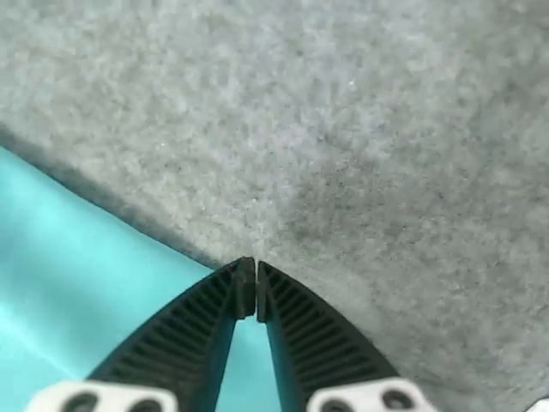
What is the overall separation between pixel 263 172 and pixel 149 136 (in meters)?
0.04

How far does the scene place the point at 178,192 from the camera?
13.5 centimetres

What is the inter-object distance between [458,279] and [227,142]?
0.337 feet

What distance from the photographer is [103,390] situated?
71mm

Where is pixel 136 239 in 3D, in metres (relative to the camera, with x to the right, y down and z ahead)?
(-0.053, 0.012, 0.140)

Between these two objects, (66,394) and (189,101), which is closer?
(66,394)

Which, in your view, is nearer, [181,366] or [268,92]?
[181,366]

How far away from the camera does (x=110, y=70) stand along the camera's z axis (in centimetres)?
12.1

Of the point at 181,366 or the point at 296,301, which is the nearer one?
the point at 181,366

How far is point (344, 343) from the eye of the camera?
0.09m

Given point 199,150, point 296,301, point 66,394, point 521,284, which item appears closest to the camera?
point 66,394

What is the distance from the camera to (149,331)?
93mm

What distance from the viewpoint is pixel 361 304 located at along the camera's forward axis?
155 millimetres

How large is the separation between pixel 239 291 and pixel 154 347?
3.3 cm

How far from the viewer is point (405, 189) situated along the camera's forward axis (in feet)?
0.45

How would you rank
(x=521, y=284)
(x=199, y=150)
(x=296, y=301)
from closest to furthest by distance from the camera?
(x=296, y=301) < (x=199, y=150) < (x=521, y=284)

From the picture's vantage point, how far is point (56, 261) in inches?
5.53

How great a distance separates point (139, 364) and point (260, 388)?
0.274ft

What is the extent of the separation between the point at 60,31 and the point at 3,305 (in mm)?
96

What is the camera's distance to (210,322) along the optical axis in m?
0.10

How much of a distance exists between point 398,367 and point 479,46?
0.13 m

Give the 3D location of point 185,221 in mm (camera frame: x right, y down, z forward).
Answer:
(-35, 6, 139)

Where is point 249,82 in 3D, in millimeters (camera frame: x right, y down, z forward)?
(-11, -39, 123)
